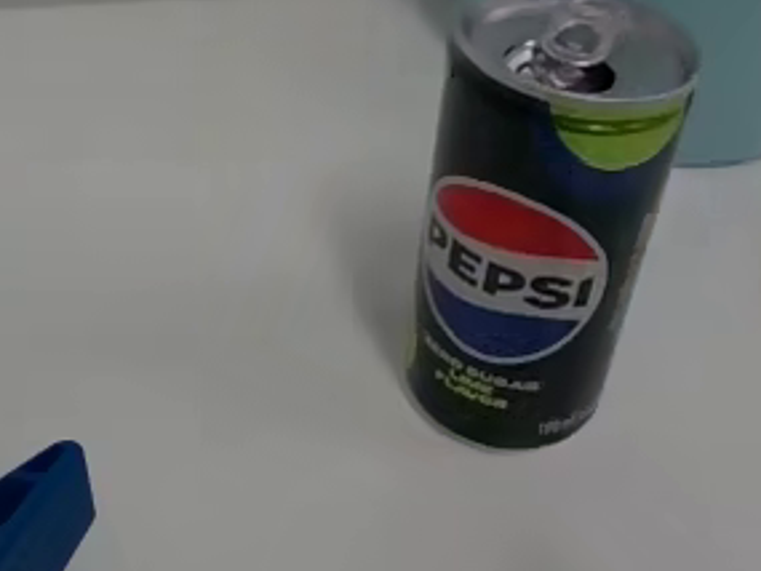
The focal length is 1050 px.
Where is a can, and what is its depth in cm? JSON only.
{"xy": [556, 142], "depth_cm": 20.4}
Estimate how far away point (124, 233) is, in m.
0.304
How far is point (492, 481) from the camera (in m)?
0.247
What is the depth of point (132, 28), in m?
0.398
